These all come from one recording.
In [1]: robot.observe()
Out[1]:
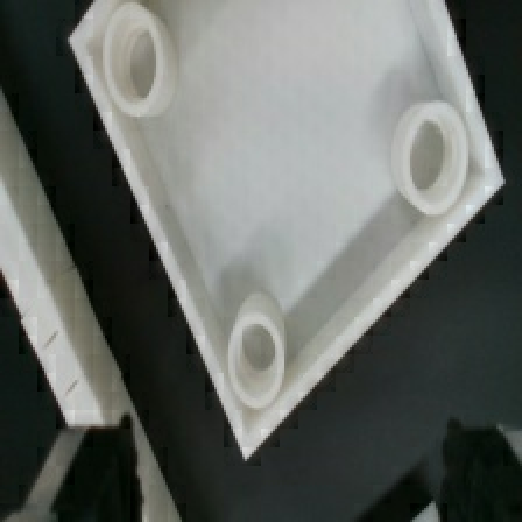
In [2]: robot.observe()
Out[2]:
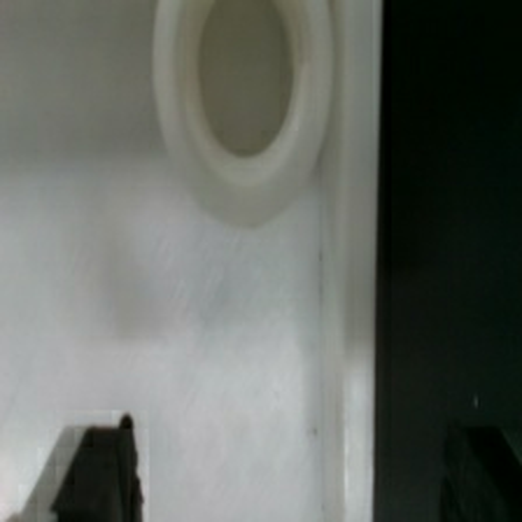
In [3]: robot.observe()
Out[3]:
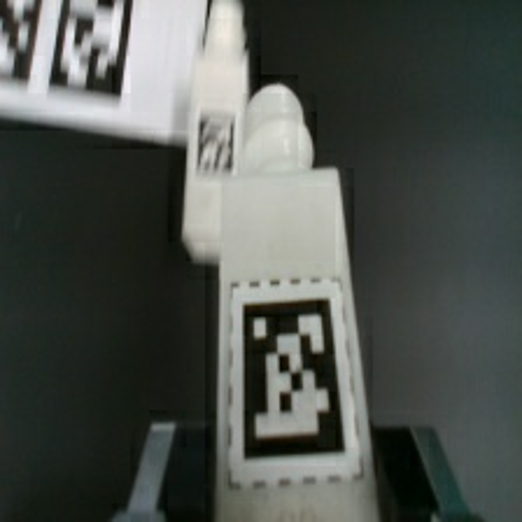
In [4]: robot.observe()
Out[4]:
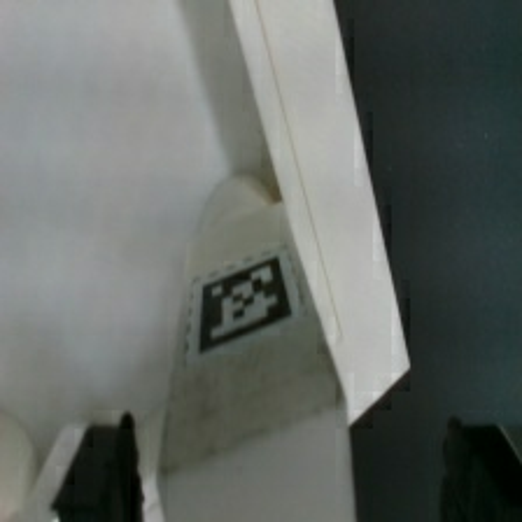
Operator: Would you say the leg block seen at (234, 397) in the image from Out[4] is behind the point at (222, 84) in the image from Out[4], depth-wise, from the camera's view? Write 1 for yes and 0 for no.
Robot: 0
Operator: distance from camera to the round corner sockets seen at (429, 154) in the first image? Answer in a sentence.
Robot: The camera sees the round corner sockets seen at (429, 154) in the first image at a depth of 0.214 m.
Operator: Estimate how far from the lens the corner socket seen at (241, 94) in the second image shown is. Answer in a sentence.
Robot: The corner socket seen at (241, 94) in the second image shown lies at roughly 0.093 m from the camera.
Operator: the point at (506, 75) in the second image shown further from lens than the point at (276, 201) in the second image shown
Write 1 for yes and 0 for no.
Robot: 1
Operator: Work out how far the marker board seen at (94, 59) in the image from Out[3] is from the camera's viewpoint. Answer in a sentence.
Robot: Seen from the camera, the marker board seen at (94, 59) in the image from Out[3] lies at a depth of 0.240 m.
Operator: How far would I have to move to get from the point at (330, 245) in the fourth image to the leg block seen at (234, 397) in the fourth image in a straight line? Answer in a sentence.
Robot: The vector from the point at (330, 245) in the fourth image to the leg block seen at (234, 397) in the fourth image has a length of 0.067 m.
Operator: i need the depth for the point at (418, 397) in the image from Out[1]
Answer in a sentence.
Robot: The camera sees the point at (418, 397) in the image from Out[1] at a depth of 0.236 m.
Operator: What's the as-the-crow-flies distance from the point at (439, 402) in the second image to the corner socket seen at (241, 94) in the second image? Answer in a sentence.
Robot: Taking depth into account, the point at (439, 402) in the second image and the corner socket seen at (241, 94) in the second image are 0.079 m apart.
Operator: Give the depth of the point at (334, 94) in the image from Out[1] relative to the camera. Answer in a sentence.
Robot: The point at (334, 94) in the image from Out[1] is at a depth of 0.216 m.
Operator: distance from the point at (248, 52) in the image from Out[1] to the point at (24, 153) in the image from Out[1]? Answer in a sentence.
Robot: The real-world distance between the point at (248, 52) in the image from Out[1] and the point at (24, 153) in the image from Out[1] is approximately 0.145 m.
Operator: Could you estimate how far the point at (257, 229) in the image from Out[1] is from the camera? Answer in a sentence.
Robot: Seen from the camera, the point at (257, 229) in the image from Out[1] lies at a depth of 0.229 m.
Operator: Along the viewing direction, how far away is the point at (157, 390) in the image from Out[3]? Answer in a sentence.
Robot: The range from the camera to the point at (157, 390) in the image from Out[3] is 0.211 m.
